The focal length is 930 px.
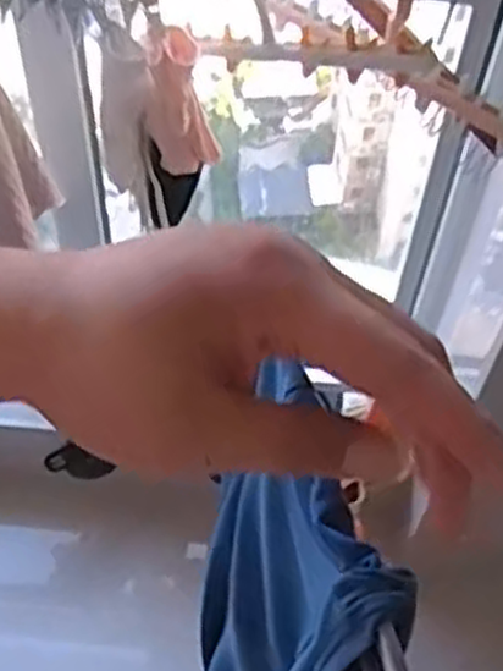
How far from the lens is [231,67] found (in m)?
1.089

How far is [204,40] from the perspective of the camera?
1.077 meters

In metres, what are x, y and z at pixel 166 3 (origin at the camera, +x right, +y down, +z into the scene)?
(-0.090, -0.343, 1.045)

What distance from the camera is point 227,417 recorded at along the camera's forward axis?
288 millimetres

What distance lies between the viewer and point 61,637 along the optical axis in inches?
84.43

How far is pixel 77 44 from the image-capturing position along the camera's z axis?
112.0cm

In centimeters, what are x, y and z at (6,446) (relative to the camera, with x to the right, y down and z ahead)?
(-43.6, 20.0, 163.0)

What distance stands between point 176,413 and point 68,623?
6.764 ft

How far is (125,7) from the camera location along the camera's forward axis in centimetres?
105.4

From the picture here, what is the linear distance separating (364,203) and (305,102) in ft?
0.480

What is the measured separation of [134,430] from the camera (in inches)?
11.19

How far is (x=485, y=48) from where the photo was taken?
0.989 metres

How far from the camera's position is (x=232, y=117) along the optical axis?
43.84 inches

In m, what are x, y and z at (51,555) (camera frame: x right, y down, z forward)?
(-0.504, 0.554, 2.270)
